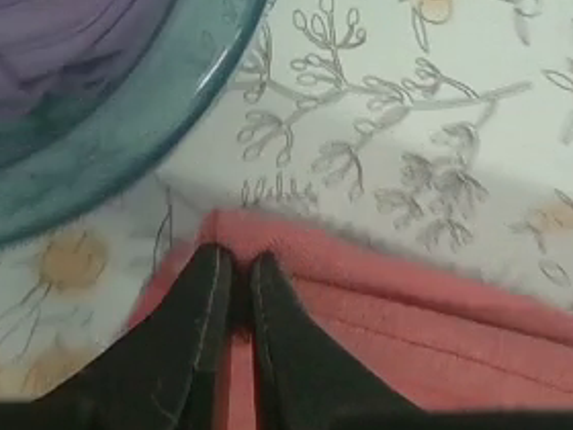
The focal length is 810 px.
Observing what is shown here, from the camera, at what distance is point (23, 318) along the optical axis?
0.245m

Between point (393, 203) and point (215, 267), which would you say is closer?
point (215, 267)

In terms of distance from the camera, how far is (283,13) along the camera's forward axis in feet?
0.812

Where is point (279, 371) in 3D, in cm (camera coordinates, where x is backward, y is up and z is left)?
(-8.7, -1.7, 0.1)

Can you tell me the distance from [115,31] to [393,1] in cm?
9.3

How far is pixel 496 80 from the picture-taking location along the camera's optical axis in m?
0.255

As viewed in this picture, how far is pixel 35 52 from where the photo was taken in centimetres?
20.3

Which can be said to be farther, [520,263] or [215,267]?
[520,263]

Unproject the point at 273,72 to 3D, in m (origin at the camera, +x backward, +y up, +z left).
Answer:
(-0.248, 0.044, 0.004)

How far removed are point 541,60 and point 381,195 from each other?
6.7 cm

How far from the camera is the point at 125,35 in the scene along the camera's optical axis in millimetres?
203

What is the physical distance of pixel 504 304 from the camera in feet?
0.854

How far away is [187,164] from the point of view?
0.247 metres

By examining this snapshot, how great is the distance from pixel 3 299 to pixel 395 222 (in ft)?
0.407

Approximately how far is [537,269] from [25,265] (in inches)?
6.31

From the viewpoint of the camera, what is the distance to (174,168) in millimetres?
247

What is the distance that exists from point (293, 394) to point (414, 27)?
0.189 metres

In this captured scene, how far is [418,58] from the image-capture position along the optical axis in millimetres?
252

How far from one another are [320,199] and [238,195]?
2.6 cm

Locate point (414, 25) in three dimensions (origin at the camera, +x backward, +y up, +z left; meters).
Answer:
(-0.251, 0.059, -0.040)
